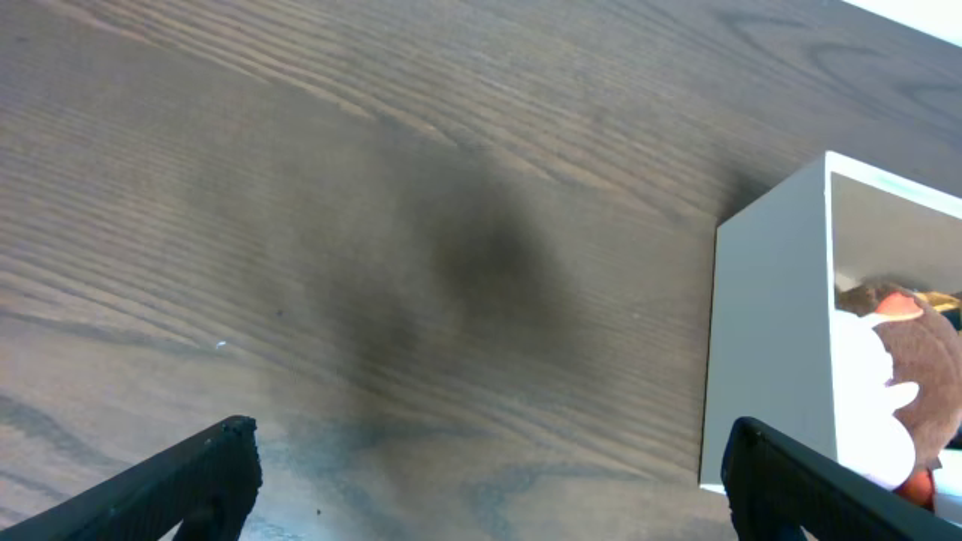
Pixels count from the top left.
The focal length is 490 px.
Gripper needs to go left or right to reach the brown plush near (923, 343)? right
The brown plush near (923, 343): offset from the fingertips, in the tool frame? 23.0 centimeters right, then 7.3 centimeters down, then 14.1 centimeters forward
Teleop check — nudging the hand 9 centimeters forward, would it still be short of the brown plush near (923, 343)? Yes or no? yes
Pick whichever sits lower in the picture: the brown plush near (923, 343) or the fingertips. the fingertips
